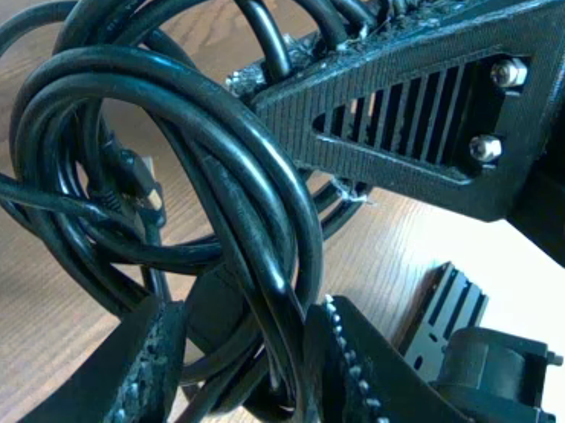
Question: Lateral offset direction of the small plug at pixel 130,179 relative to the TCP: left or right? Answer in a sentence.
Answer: The small plug at pixel 130,179 lies to the gripper's left.

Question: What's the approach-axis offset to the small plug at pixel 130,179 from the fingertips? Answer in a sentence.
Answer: The approach-axis offset between the TCP and the small plug at pixel 130,179 is 47 millimetres.

